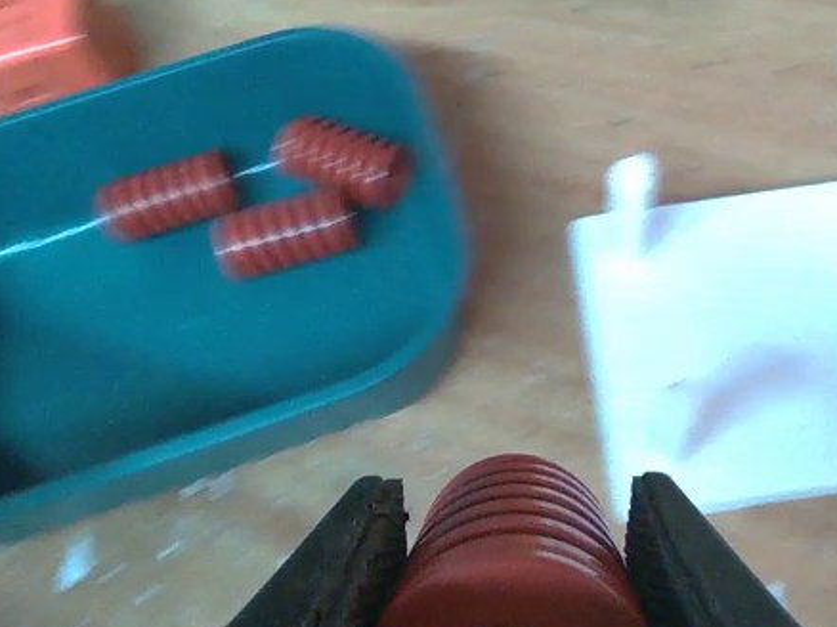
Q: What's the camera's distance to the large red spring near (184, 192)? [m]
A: Looks like 0.322 metres.
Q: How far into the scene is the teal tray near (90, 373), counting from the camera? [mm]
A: It's roughly 311 millimetres from the lens.
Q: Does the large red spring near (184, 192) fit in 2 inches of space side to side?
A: yes
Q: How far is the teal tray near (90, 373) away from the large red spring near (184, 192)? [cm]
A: Close to 8.6 centimetres.
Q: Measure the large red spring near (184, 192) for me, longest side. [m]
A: It comes to about 0.058 metres.
